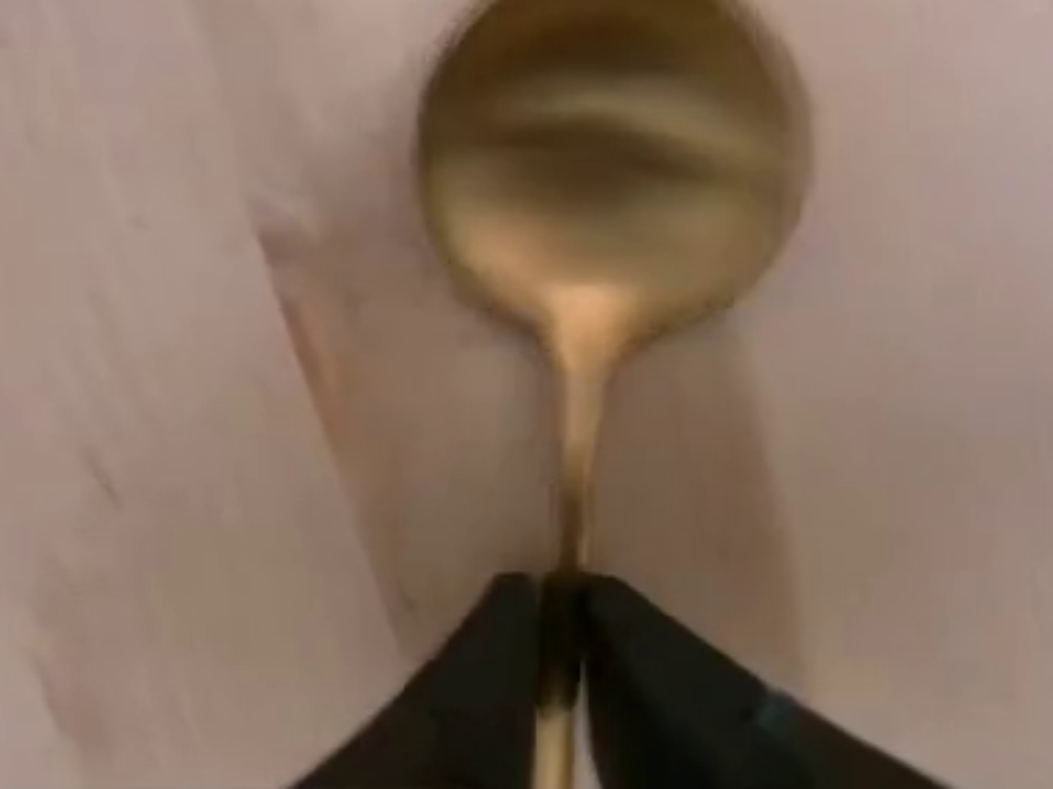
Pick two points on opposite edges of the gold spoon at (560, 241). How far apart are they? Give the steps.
True size ≈ 3.2 cm
Opposite edges: (419, 155), (692, 321)
Size in pixels = √((692 - 419)² + (321 - 155)²) = 320 px
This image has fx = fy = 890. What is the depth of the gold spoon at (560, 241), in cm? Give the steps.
Distance from the camera = focal length · true size / size in pixels = 890 · 3.2 / 320 = 8.9 cm
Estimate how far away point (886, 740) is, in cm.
10.7
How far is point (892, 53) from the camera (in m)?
0.092
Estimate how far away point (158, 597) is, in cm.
10.7
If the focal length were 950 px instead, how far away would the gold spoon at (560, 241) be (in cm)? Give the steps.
Distance from the camera = focal length · true size / size in pixels = 950 · 3.2 / 320 = 9.5 cm
